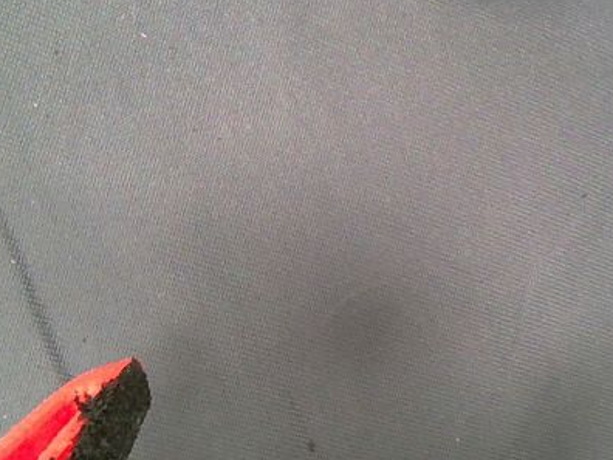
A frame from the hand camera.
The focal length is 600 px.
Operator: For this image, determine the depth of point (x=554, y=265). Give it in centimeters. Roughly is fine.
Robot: 16 centimeters
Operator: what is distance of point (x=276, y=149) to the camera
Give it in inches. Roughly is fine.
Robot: 6 inches
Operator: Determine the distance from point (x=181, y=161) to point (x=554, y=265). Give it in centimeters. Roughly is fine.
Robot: 10 centimeters
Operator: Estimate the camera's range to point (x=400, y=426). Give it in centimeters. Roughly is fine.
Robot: 15 centimeters
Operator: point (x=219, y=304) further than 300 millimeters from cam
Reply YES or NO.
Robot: NO
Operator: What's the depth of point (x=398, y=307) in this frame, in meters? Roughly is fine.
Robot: 0.15 meters
